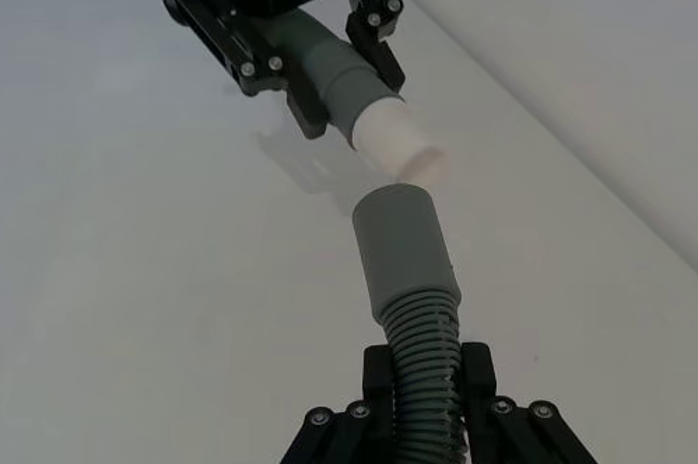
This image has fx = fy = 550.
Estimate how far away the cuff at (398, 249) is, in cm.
17.2
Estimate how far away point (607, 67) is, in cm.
35.4
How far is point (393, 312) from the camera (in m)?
0.16
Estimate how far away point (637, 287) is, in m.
0.31
